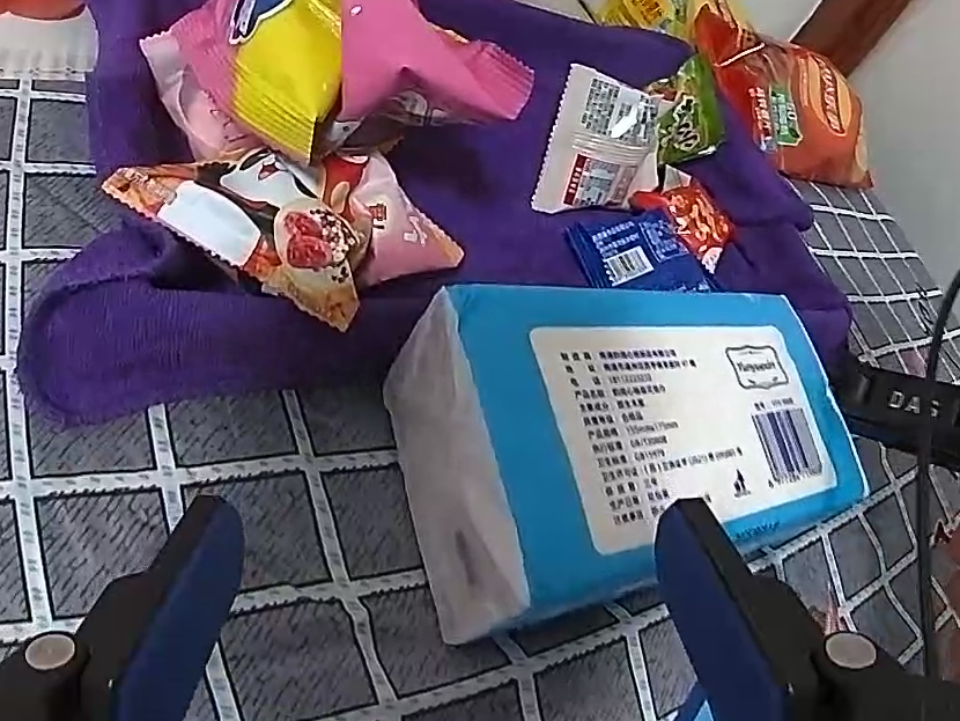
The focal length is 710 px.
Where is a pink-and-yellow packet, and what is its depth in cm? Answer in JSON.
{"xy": [312, 53], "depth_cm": 17.7}
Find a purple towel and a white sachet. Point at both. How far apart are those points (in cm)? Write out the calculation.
Purple towel: at (185, 319), depth ~ 17.8 cm
White sachet: at (596, 140), depth ~ 30.4 cm
Gap across the image ~ 15.7 cm
Depth gap = 30.4 - 17.8 = 12.6 cm
Straight-line distance = sqrt(gap across the image**2 + depth gap**2) = sqrt(15.7**2 + 12.6**2) = 20.1 cm
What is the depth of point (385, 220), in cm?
22.0
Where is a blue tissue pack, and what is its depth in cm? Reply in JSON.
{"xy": [625, 435], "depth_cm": 18.5}
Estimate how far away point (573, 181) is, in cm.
31.1
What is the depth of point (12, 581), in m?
0.149
